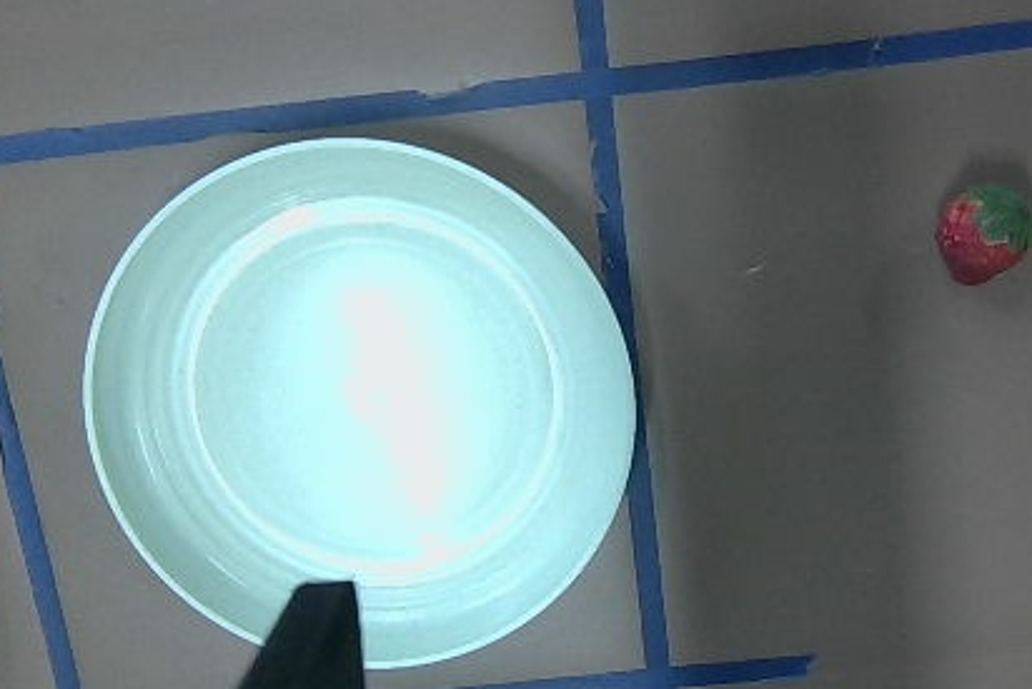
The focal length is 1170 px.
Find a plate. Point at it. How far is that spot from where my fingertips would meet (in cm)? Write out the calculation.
Where the fingertips would meet: pixel (710, 609), depth ≈ 15.9 cm
Plate: pixel (359, 377), depth ≈ 43.6 cm
Ahead = object depth - fingertip depth = 43.6 - 15.9 = 27.7 cm
Right of the fingertips ≈ -11.1 cm
Down from the fingertips ≈ -1.9 cm
Total distance = sqrt(ahead^2 + right^2 + down^2) = sqrt(27.7^2 + (-11.1)^2 + (-1.9)^2) = 29.9 cm
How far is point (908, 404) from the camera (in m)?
0.445
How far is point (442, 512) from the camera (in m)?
0.448
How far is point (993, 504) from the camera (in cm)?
45.5
